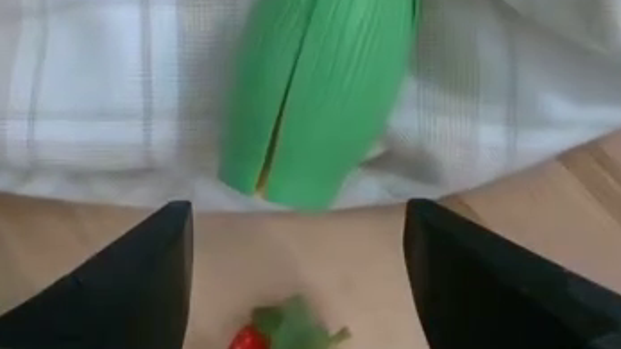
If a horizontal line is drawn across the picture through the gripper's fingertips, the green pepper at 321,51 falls above it.
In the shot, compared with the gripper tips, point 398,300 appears lower.
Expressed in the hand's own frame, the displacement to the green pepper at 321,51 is 7 millimetres right, 22 millimetres up and 50 millimetres forward.
